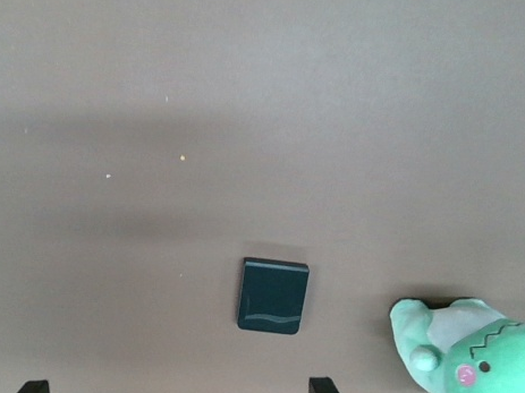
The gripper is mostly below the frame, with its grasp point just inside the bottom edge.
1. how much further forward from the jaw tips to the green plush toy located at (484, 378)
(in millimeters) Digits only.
170
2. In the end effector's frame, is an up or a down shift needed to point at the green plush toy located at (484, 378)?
down
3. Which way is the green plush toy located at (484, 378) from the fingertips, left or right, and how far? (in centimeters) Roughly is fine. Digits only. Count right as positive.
23
